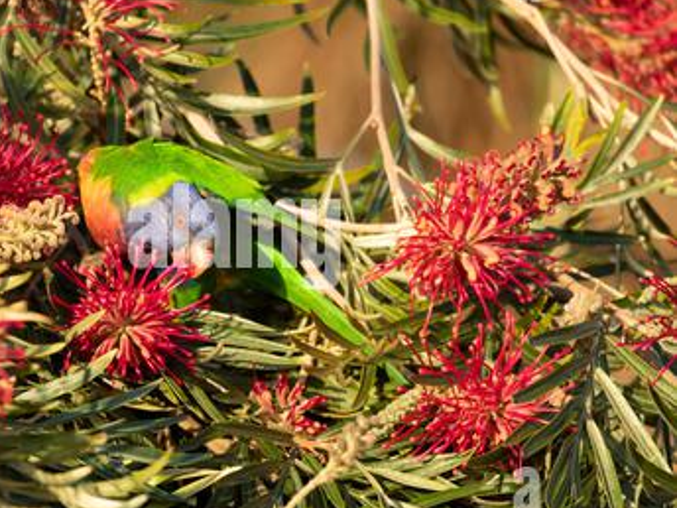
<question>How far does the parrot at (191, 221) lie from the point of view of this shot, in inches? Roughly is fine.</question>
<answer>43 in</answer>
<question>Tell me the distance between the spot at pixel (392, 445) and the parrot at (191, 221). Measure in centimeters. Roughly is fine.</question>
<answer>20 cm</answer>
